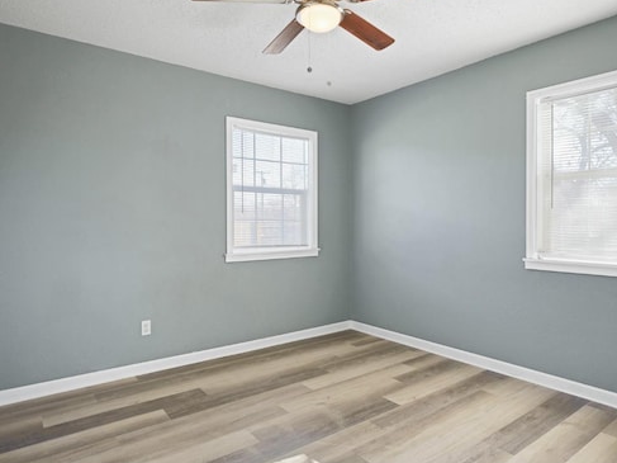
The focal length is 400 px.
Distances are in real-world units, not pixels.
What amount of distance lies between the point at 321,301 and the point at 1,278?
290 centimetres

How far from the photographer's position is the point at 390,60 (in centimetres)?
348

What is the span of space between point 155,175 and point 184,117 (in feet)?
1.98

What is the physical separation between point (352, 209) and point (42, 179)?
121 inches

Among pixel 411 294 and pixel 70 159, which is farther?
pixel 411 294

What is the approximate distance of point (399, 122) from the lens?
4.25 metres

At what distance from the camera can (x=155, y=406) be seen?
2837 millimetres

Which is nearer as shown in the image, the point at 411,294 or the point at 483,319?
the point at 483,319

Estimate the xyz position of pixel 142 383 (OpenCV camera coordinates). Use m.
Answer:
(-1.32, 1.21, 3.25)

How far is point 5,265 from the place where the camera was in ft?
9.60

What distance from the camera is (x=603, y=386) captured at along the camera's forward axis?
2722 mm

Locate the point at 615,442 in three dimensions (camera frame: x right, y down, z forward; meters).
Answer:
(1.78, 1.22, 2.24)

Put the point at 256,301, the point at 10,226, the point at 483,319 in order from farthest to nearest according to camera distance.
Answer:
the point at 256,301 → the point at 483,319 → the point at 10,226

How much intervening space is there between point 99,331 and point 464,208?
10.7 ft

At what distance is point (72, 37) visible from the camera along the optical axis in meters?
3.12

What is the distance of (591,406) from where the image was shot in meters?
2.68

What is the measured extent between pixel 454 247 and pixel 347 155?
1.79m

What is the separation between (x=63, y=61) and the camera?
10.3 feet

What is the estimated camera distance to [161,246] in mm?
3557

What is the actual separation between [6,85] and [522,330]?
4287 mm

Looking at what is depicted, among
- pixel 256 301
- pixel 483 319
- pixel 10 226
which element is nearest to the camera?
pixel 10 226

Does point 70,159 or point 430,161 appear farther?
point 430,161

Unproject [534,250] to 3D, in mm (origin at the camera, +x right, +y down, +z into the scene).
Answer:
(1791, 152, 3117)
